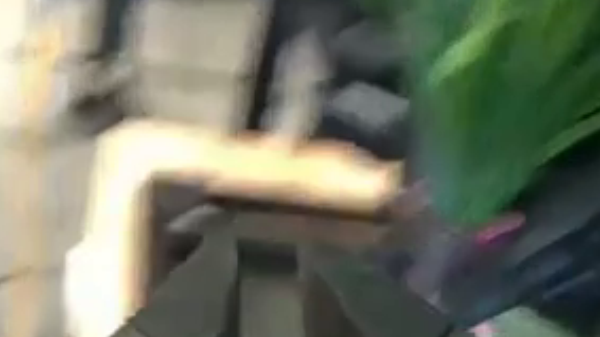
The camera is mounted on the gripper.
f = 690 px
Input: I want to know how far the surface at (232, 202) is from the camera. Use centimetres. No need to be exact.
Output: 53 cm
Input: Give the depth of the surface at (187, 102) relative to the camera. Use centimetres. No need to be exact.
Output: 248 cm
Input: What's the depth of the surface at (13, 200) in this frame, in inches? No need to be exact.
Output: 72 in
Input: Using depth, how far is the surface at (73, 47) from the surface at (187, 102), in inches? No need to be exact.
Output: 21 in
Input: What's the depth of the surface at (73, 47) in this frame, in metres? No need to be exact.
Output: 2.56 m
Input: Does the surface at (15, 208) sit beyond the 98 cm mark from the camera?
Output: yes
